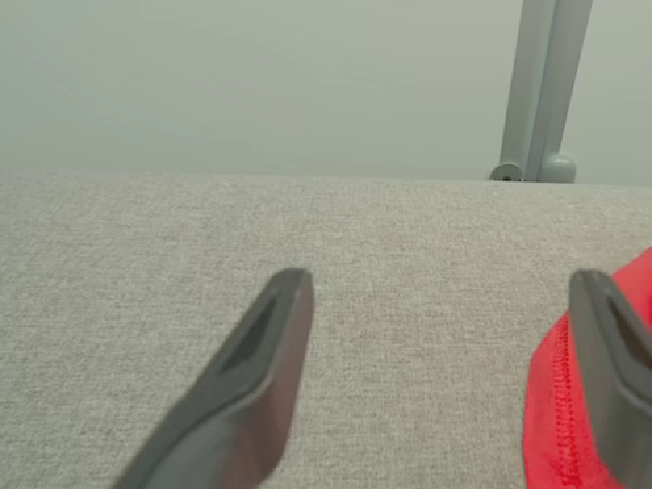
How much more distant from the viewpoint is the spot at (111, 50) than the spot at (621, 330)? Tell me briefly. Looks like 55 centimetres.
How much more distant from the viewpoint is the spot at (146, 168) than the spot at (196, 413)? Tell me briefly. Looks like 62 centimetres.
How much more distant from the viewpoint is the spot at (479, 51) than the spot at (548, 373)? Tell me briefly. Looks like 40 centimetres.
